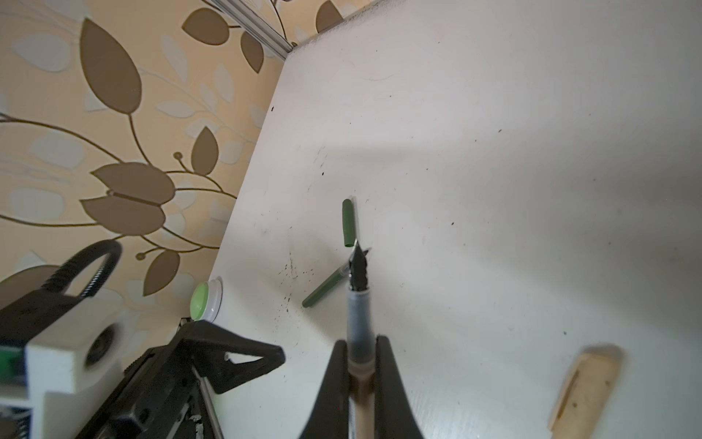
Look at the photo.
The tan pen @ (357, 319) closer than 11 centimetres to the lens? (yes/no)

Yes.

what depth is the spot at pixel (227, 288) at

Looking through the camera, the spot at pixel (227, 288) is about 51.5 centimetres away.

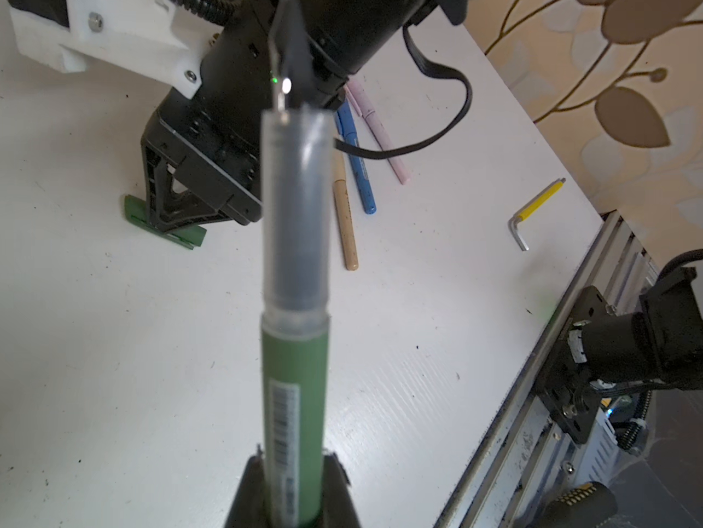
The spot at pixel (411, 224) closer than 50 centimetres to the lens? (yes/no)

Yes.

what depth is the spot at pixel (476, 327) at

Looking through the camera, the spot at pixel (476, 327) is about 39.0 centimetres away.

